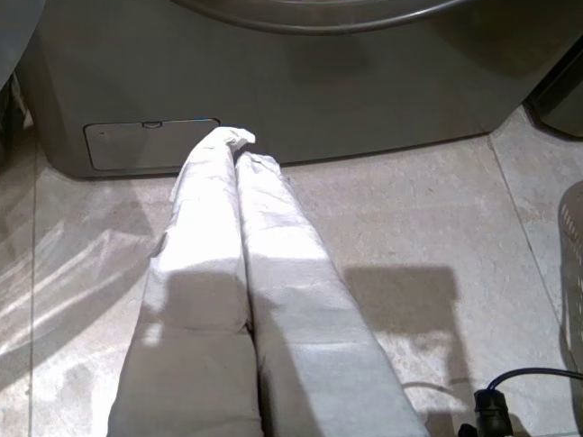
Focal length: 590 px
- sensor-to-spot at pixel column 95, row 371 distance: 26 inches
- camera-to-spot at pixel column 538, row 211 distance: 33 inches
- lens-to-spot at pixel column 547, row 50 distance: 28 inches
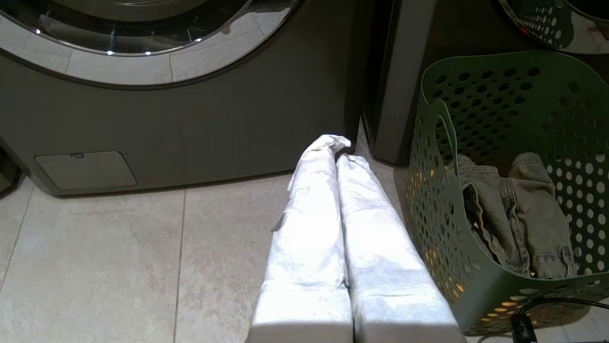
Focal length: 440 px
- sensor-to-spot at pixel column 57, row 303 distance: 29 inches
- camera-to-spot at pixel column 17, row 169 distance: 35 inches
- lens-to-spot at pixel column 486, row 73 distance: 28 inches
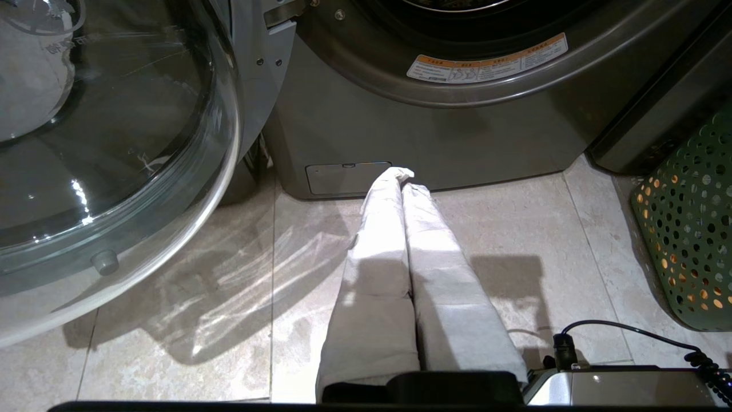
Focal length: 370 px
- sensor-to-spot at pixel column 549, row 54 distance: 21 inches
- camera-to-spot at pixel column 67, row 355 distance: 26 inches
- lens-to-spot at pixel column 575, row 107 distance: 24 inches
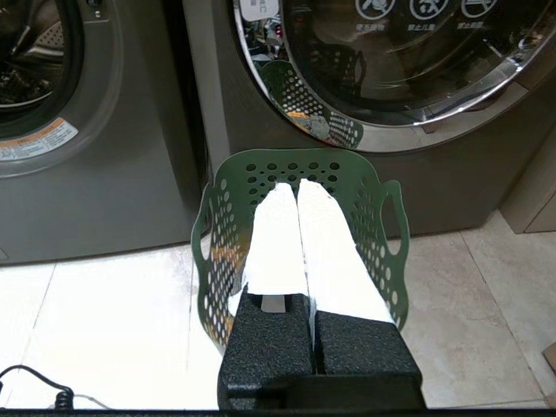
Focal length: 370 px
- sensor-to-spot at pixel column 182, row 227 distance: 32 inches
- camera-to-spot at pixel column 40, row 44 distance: 37 inches
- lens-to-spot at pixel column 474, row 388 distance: 27 inches
